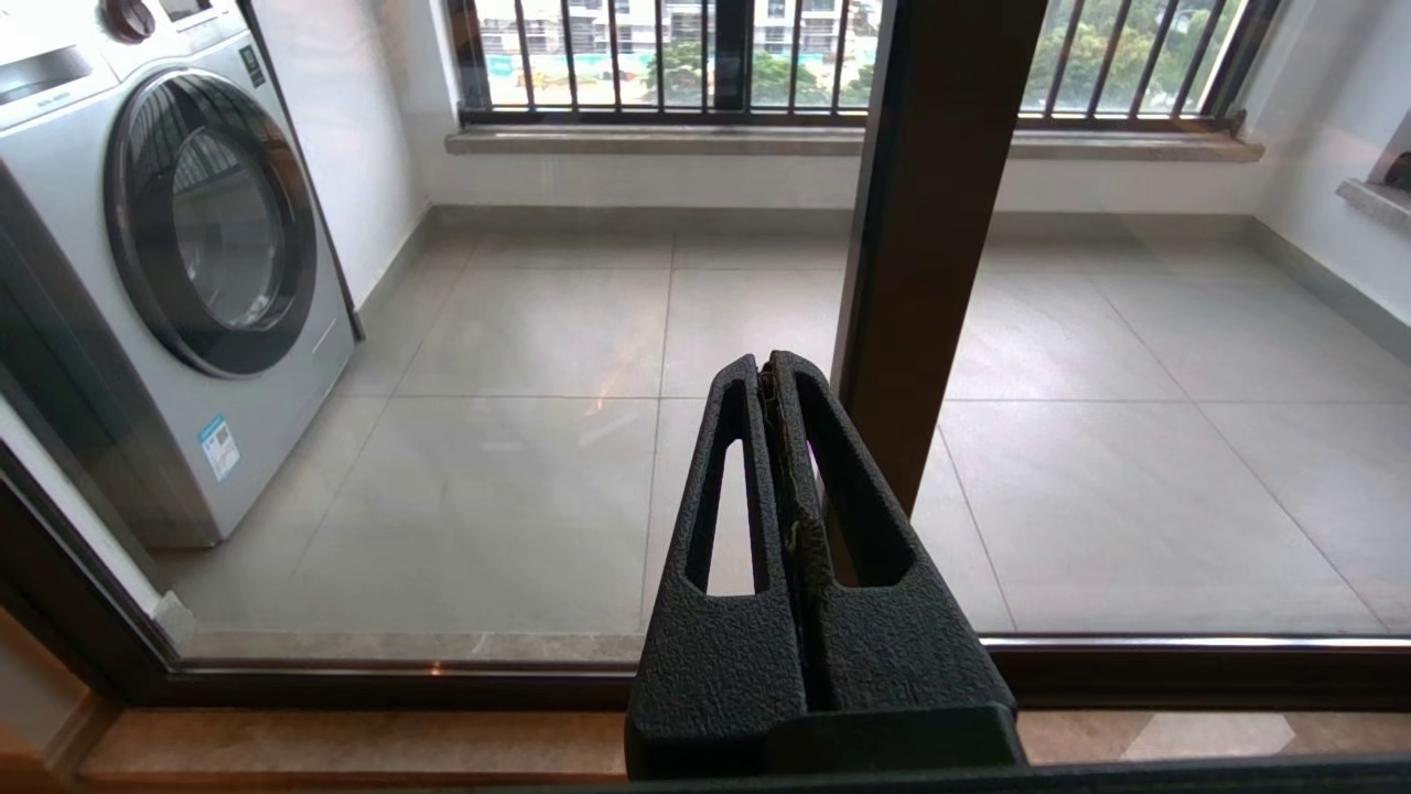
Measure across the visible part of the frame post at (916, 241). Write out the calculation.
Actual span ≈ 10.3 cm
Edges: (852, 225), (980, 257)
Span in pixels = √((980 − 852)² + (257 − 225)²) = 132 px
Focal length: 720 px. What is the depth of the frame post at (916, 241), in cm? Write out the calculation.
Distance from the camera = focal length × actual span / span in pixels = 720 × 10.3 / 132 = 56.2 cm
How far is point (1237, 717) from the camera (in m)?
1.049
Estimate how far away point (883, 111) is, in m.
0.507
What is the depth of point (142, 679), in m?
1.036
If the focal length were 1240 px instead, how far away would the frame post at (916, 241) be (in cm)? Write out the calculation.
Distance from the camera = focal length × actual span / span in pixels = 1240 × 10.3 / 132 = 96.8 cm
